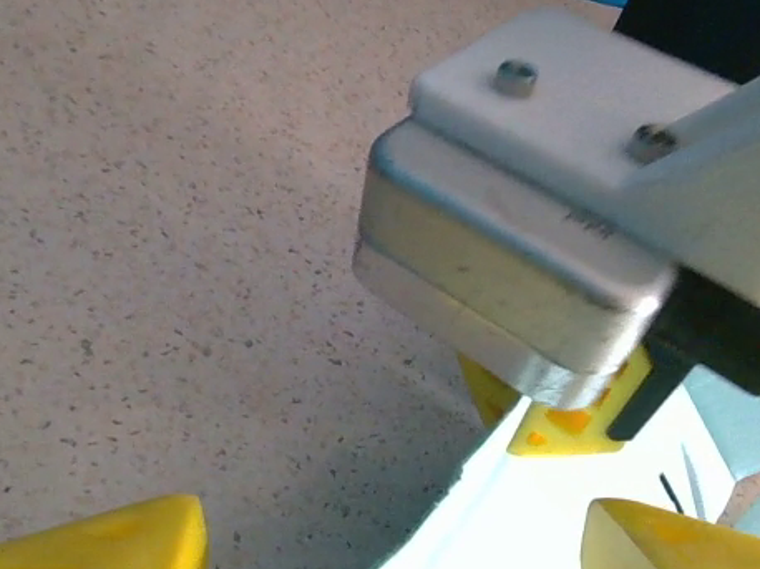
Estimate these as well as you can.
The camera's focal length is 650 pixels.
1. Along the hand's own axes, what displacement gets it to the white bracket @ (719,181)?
right 3.4 cm, then up 5.3 cm, then back 0.2 cm
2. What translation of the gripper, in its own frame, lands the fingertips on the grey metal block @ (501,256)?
right 1.3 cm, then up 4.2 cm, then forward 0.4 cm
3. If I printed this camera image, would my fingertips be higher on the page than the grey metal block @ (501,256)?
no
